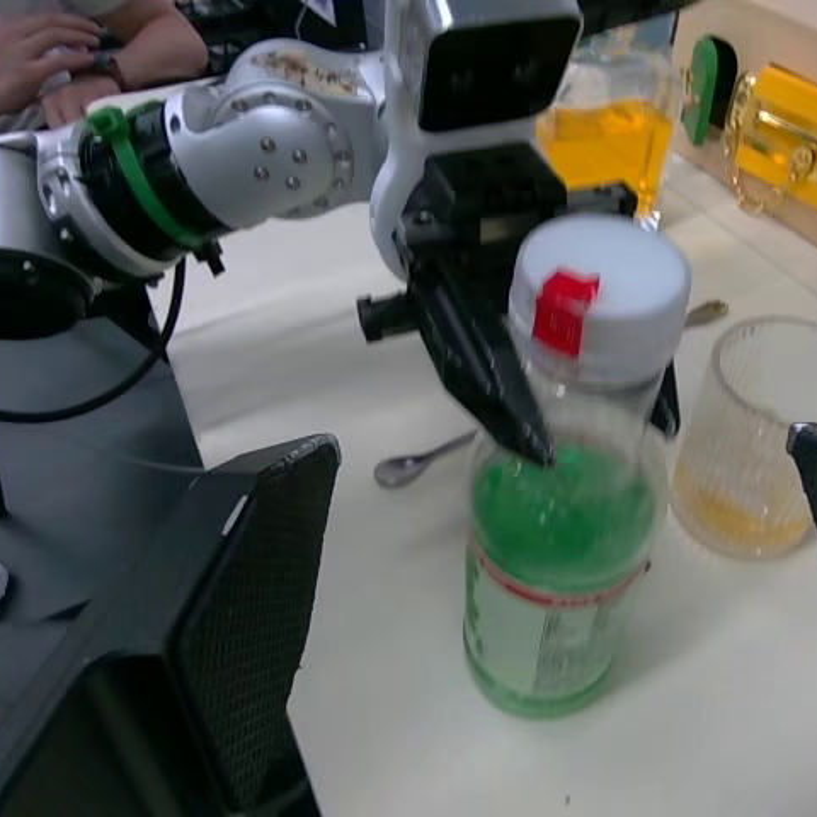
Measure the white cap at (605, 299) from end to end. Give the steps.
Actual size ≈ 3.7 cm
Edges: (512, 281), (684, 315)
Size in pixels = √((684 - 512)² + (315 - 281)²) = 175 px
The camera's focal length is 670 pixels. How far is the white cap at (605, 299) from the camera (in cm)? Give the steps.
Distance = focal length × actual size / size in pixels = 670 × 3.7 / 175 = 14.2 cm
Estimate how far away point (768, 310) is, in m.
0.431
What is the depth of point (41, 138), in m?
0.265
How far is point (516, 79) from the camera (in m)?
0.191
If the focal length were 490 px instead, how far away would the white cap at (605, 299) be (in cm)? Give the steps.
Distance = focal length × actual size / size in pixels = 490 × 3.7 / 175 = 10.4 cm
